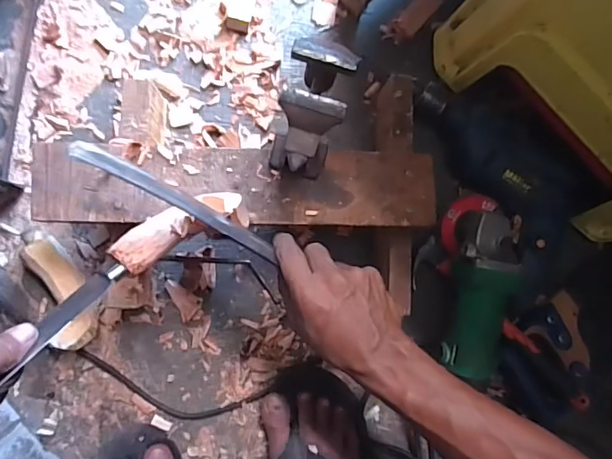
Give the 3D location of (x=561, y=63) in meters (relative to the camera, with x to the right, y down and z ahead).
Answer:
(0.259, -0.168, 0.472)

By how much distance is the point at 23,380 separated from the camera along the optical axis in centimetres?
53.7

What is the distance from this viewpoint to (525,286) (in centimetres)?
58.2

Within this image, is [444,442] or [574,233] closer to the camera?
[444,442]

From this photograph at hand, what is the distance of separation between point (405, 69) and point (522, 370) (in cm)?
40.8

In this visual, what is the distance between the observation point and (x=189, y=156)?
475 mm

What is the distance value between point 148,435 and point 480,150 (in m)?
0.519

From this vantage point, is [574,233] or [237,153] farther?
[574,233]

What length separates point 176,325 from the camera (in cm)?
56.8

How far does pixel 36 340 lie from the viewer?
0.360 meters

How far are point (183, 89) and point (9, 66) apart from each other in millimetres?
207

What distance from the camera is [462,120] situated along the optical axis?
56.9 cm

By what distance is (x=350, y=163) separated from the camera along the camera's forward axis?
48.7 centimetres

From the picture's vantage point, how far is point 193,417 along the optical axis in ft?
1.835

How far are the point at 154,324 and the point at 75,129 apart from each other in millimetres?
256

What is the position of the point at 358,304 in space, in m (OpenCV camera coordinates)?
(0.045, 0.063, 0.392)

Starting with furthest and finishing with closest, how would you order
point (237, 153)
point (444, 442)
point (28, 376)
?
point (28, 376) > point (237, 153) > point (444, 442)

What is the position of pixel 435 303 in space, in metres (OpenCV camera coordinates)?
(0.160, 0.092, 0.577)

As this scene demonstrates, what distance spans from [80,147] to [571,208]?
55.2 cm

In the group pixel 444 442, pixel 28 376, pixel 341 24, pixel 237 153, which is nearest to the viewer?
pixel 444 442

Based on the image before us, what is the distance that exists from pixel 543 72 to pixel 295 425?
47.8cm

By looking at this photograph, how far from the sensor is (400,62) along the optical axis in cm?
62.2

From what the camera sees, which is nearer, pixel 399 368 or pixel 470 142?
pixel 399 368
